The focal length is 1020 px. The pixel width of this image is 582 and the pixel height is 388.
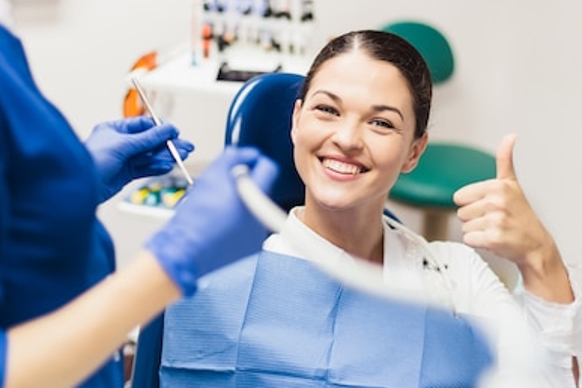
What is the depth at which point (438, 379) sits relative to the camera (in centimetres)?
163

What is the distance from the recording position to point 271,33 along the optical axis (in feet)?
9.54

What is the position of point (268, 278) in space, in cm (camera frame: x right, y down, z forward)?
(-4, 14, 169)

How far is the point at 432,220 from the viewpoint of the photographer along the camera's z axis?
3.22 metres

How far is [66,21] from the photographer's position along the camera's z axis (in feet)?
10.00

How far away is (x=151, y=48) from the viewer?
123 inches

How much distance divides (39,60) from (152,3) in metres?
0.38

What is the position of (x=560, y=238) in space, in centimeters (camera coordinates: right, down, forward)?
(81, 13, 307)

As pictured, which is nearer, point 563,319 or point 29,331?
point 29,331

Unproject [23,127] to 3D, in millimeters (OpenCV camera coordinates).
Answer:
(-225, -56, 862)

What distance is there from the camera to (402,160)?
163 centimetres

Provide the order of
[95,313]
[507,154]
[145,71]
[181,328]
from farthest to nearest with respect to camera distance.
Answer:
[145,71]
[181,328]
[507,154]
[95,313]

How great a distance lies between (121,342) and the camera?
0.89 meters

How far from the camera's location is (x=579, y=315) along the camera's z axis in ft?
4.75

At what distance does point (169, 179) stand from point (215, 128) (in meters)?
0.36

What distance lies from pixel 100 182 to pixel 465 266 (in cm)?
72

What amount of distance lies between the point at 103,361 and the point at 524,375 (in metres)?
0.86

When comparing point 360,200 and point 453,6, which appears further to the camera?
point 453,6

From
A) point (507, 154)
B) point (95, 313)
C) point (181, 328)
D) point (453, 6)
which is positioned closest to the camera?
point (95, 313)

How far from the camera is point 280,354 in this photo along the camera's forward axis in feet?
5.38

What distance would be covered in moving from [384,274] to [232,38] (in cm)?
137

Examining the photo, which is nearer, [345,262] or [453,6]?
[345,262]

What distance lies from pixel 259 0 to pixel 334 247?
140 centimetres
